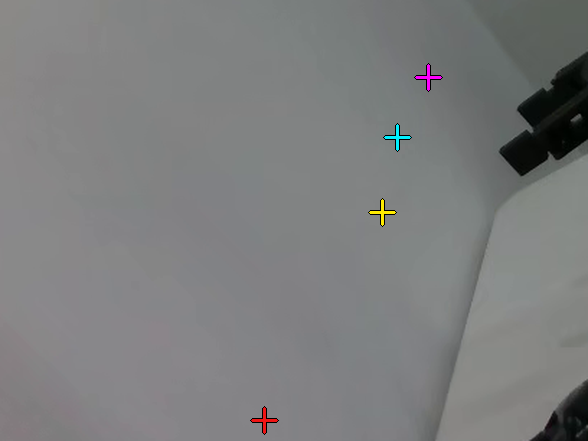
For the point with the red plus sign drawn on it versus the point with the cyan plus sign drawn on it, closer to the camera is the point with the red plus sign drawn on it.
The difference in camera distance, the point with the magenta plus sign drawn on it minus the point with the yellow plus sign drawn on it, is 15.6 centimetres.
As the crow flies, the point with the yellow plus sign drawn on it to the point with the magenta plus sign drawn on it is 20.9 centimetres.
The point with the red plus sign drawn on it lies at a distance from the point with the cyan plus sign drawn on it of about 32.2 centimetres.
